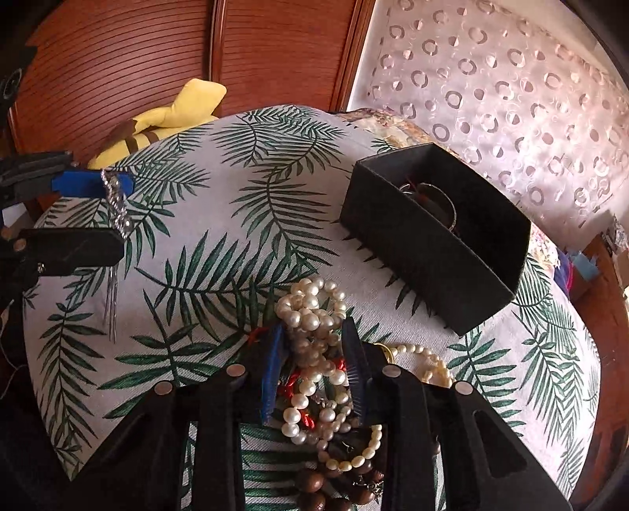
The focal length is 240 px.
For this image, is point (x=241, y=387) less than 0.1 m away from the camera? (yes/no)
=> yes
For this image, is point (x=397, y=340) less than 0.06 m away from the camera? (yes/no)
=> no
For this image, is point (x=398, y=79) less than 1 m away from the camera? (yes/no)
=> no
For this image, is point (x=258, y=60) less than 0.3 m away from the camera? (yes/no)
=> no
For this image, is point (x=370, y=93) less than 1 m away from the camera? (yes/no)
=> no
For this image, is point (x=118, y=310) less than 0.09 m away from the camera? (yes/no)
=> no
